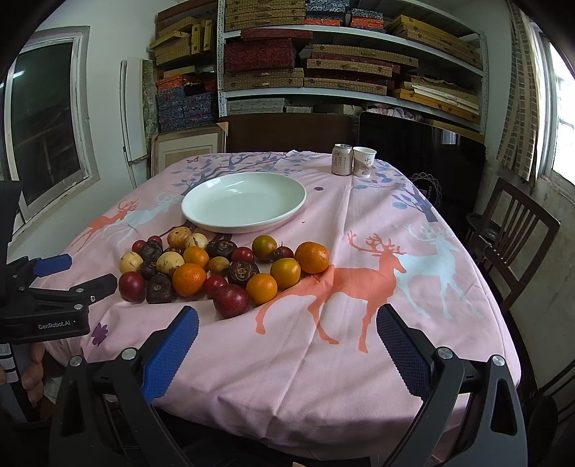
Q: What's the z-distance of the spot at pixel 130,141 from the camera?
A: 46.6 in.
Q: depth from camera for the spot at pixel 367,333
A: 8.4 in.
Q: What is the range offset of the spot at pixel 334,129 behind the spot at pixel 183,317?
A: 45.1 in.
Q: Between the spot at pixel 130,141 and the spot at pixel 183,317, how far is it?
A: 68.8 in.
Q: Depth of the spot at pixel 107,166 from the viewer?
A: 41.3 in.
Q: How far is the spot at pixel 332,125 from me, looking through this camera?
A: 48.5 in.
